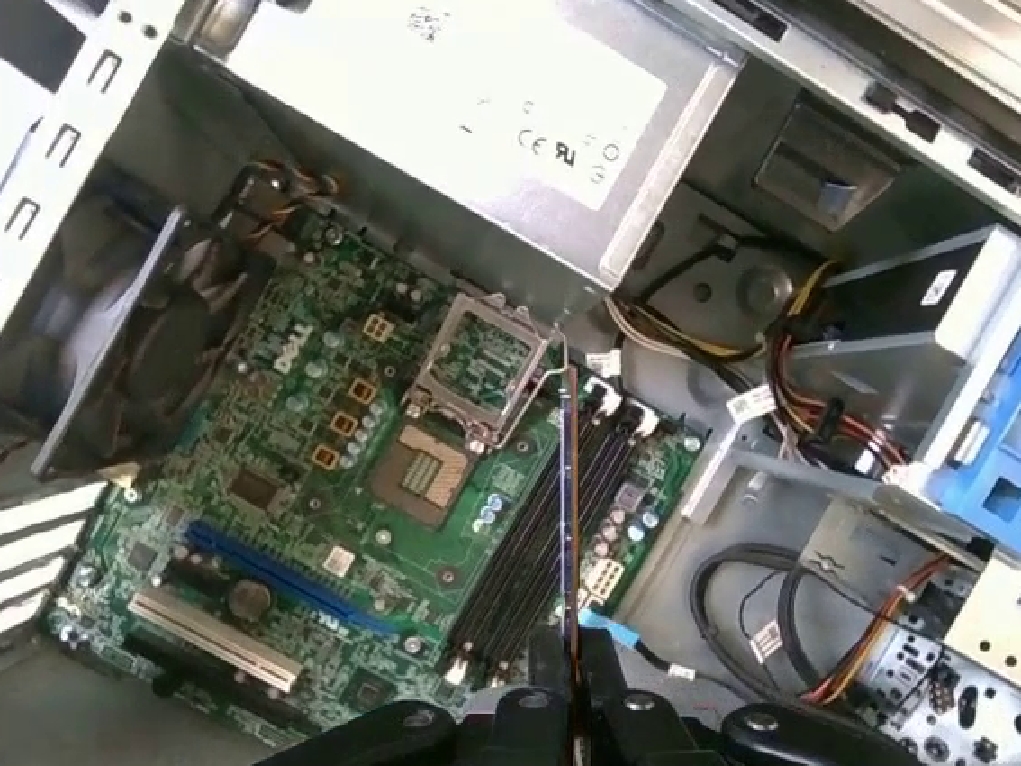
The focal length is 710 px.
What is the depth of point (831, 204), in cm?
21.4
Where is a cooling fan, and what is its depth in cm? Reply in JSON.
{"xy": [121, 332], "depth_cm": 20.5}
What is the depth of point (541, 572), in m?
0.351
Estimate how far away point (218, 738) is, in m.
0.345
